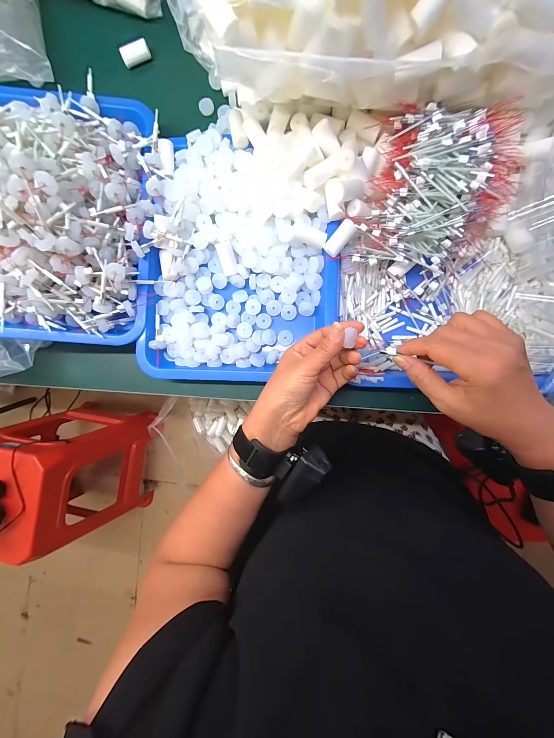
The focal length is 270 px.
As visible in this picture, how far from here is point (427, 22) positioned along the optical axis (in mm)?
230

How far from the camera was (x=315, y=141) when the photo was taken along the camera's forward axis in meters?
0.304

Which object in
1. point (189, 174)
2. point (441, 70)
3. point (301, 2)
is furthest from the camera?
point (189, 174)

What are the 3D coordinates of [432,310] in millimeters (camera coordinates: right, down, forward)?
(200, -76, 342)

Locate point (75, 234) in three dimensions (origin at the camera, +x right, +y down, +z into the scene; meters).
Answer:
(-0.229, -0.153, 0.302)

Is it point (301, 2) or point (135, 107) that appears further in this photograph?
point (135, 107)

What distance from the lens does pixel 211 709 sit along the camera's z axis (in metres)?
0.159

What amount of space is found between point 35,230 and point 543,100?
1.792 feet

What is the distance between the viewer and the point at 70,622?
130.8 cm

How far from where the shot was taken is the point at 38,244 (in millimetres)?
280

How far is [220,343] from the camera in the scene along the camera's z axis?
35.5 centimetres

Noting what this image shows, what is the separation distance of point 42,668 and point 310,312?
6.690 feet

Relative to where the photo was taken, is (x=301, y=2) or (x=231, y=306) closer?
(x=301, y=2)

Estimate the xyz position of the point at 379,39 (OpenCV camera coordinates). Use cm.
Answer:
(9.1, -29.4, 23.8)

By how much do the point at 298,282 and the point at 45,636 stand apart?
6.506ft

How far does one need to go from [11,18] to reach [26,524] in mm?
995

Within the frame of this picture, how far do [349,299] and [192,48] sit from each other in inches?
11.39

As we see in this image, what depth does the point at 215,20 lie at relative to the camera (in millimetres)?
222

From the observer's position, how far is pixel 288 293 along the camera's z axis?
13.80 inches

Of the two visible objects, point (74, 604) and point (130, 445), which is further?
point (74, 604)

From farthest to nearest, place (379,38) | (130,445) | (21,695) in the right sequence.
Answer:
(21,695) > (130,445) > (379,38)

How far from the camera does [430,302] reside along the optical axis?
34.2 cm

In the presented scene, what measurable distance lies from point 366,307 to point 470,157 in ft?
0.576
